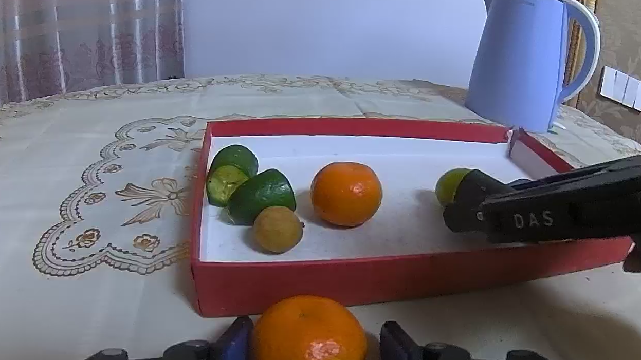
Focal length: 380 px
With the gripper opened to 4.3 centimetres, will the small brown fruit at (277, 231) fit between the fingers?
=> yes
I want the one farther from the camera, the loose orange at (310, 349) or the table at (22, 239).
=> the table
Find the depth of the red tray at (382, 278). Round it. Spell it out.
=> eighteen centimetres
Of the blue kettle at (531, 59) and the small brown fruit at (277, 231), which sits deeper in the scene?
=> the blue kettle
